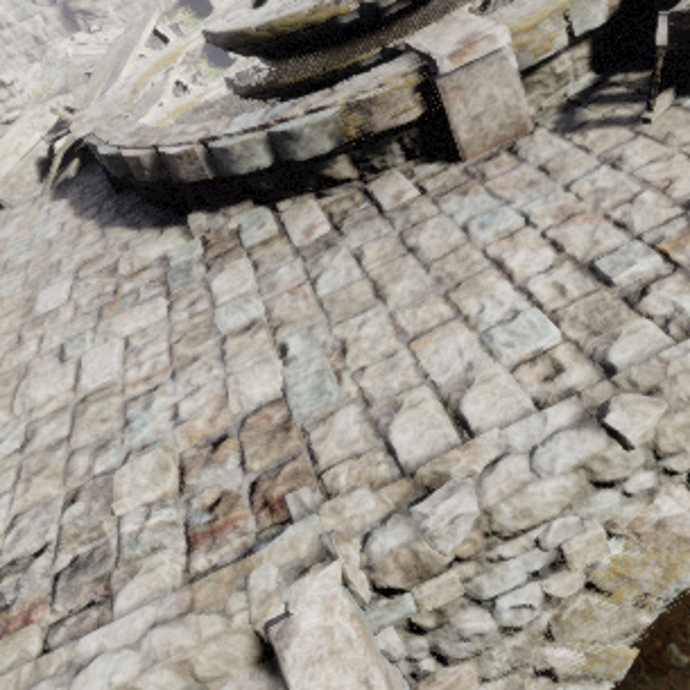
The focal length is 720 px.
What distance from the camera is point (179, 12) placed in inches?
950

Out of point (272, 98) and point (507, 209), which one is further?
point (272, 98)

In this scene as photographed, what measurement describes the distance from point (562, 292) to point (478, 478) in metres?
1.26

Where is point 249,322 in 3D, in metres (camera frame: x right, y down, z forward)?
(-0.60, -0.16, 4.57)

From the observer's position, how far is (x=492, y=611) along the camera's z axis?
3.13 metres

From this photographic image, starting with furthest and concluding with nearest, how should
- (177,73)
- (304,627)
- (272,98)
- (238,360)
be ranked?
(177,73) > (272,98) > (238,360) > (304,627)

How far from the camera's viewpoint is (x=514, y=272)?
13.0ft

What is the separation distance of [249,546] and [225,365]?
1.36 metres

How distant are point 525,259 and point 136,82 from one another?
5.83m

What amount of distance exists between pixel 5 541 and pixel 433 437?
90.3 inches

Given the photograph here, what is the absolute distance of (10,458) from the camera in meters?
4.40

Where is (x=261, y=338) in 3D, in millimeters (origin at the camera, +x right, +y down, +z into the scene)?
(-509, -63, 4388)

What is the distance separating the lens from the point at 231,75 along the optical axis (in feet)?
24.7

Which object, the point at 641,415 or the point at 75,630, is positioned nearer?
the point at 641,415

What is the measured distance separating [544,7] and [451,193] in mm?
1456

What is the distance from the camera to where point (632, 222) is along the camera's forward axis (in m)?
3.92

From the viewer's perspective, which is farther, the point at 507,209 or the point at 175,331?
the point at 175,331

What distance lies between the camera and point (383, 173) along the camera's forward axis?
537 cm

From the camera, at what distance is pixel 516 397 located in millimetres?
3238

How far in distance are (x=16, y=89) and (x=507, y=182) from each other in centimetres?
969

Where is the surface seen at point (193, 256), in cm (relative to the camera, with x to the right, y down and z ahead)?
(-119, -71, 559)

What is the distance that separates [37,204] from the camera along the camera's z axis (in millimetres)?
8231

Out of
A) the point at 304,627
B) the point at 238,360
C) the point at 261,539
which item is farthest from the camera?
the point at 238,360
